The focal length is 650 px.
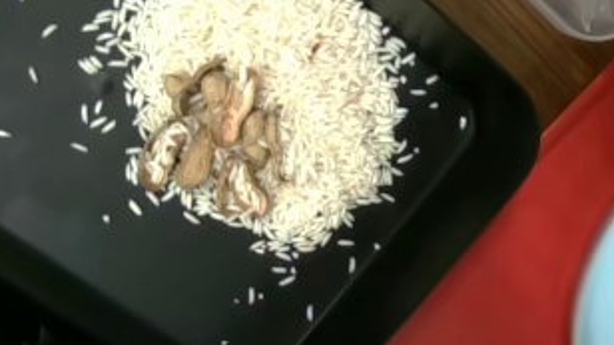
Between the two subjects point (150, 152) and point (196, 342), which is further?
point (196, 342)

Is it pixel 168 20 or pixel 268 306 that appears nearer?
pixel 168 20

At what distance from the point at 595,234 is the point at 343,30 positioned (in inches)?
5.43

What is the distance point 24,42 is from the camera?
237 millimetres

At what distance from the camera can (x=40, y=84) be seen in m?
0.240

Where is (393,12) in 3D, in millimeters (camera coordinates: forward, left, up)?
(238, -33, 59)

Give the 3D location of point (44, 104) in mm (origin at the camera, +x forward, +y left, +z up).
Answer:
(241, 94, 25)

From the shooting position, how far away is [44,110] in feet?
0.794

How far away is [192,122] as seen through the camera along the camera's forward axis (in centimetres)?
23.7

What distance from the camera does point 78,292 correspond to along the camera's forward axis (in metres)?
0.257

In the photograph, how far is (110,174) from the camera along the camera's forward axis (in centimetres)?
24.8

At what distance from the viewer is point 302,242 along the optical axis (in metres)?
0.258

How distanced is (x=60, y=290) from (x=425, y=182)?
148 mm

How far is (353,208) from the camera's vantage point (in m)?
0.256

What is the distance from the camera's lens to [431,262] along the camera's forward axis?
0.235 meters

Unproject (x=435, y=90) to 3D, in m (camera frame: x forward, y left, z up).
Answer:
(0.250, -0.051, 0.032)

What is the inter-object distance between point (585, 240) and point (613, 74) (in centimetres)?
7.1

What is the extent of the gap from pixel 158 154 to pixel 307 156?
0.055m

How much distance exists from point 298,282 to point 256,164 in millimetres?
54

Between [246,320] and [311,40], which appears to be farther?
[246,320]

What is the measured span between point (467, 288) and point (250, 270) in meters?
0.091
